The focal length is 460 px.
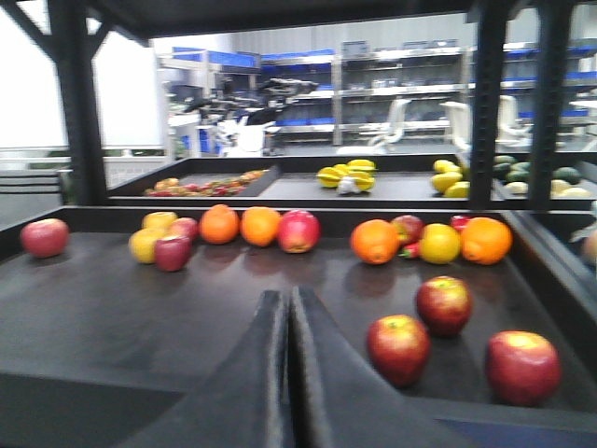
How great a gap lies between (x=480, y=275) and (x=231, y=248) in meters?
0.541

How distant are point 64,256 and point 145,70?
1.005 metres

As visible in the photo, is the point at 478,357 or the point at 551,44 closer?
the point at 478,357

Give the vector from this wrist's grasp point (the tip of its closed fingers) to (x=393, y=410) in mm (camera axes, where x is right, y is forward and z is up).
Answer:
(15, -53, 1)

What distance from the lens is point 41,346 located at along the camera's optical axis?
2.287 ft

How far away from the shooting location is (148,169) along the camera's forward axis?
1984 millimetres

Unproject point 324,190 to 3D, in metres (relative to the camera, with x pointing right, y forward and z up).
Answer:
(0.132, 1.608, 0.051)

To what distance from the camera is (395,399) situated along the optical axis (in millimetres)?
71

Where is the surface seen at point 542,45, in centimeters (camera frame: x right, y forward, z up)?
(52.5, 95.2, 32.9)

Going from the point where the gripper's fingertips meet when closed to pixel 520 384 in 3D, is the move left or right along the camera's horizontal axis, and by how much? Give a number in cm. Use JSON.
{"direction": "right", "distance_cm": 25.0}

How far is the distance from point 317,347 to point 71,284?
3.111 ft

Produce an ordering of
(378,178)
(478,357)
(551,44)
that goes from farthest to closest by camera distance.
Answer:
(378,178) → (551,44) → (478,357)

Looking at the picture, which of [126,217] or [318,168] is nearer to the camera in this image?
[126,217]

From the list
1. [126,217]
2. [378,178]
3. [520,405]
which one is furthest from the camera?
[378,178]

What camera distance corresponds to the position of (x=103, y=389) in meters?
0.499

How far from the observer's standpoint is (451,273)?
2.916 ft

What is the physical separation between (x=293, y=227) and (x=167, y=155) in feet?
3.648

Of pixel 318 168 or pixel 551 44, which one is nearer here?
pixel 551 44

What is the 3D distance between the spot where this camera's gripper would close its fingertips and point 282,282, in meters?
0.772

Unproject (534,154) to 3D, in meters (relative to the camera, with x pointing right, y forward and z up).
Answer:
(0.544, 1.019, 0.112)

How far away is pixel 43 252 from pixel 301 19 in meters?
0.914

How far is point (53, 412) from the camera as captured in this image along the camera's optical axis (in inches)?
20.73

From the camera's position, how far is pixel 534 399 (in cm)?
49.7

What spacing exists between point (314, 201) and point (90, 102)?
67.1 cm

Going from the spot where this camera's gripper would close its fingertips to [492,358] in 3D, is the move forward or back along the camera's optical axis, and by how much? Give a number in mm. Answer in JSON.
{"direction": "forward", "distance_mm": 404}

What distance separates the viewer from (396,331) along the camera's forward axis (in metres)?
0.550

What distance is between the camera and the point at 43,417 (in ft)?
1.748
